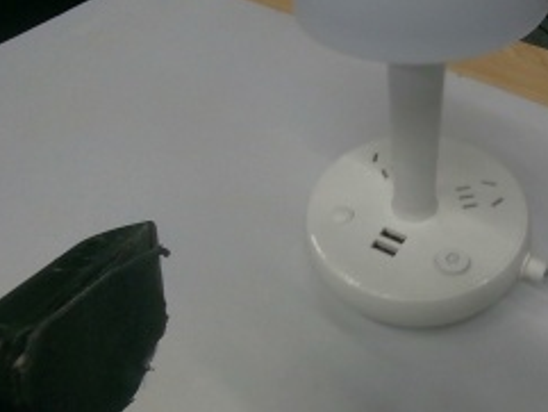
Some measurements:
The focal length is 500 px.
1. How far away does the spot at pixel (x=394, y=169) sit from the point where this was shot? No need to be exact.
23 cm
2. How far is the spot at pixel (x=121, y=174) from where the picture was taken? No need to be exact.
36 cm
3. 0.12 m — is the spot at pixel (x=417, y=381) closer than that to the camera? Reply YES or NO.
NO
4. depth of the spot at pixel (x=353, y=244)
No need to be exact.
24 cm
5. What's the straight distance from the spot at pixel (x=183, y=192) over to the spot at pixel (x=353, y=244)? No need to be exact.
14 cm
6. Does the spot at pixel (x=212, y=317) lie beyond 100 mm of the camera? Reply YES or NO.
YES
